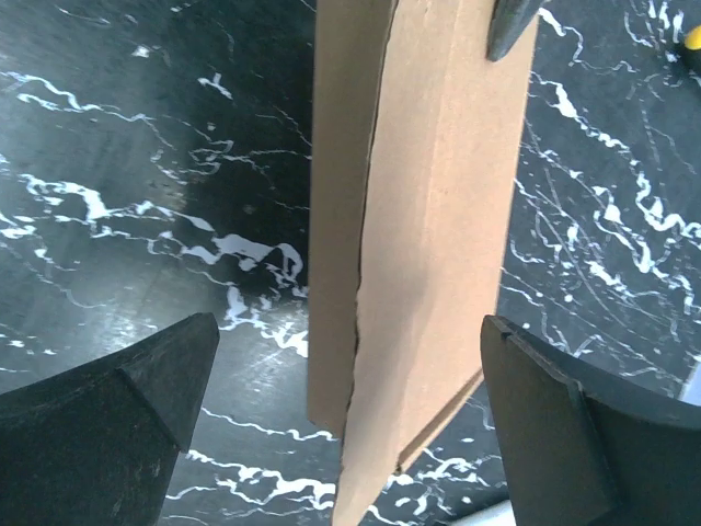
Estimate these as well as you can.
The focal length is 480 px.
Prompt: How far is the spot at (674, 281) away from the spot at (464, 33), in cm? Return JSON.
Response: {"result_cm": 43.4}

Prompt: When you look at this photo, can you tell me which of the two, the spot at (464, 33) or the spot at (674, 281), is positioned farther away from the camera that took it? Return JSON.
Response: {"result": "spot at (674, 281)"}

Prompt: Pick the nearer of the spot at (103, 46) and the spot at (588, 49). Return JSON.
Response: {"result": "spot at (103, 46)"}

Prompt: the depth at the spot at (185, 297), in cm? Return JSON.
Response: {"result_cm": 25.3}

